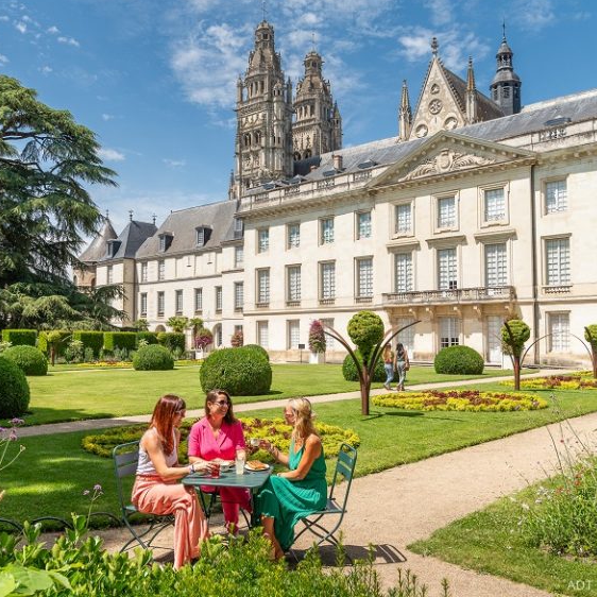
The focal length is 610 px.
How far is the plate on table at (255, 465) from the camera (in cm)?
492.6
